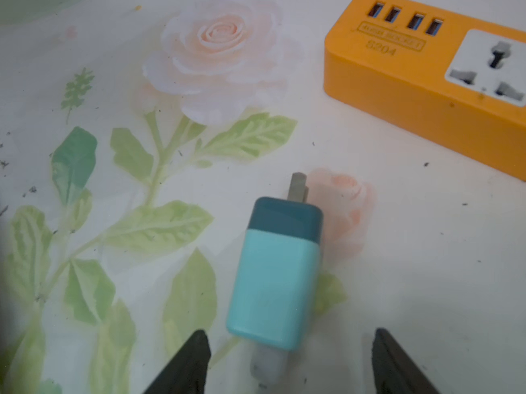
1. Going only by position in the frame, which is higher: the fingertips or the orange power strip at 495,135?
the orange power strip at 495,135
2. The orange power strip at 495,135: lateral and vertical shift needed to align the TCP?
9.1 cm to the right; 5.3 cm up
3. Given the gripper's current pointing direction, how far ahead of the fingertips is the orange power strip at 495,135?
5.5 cm
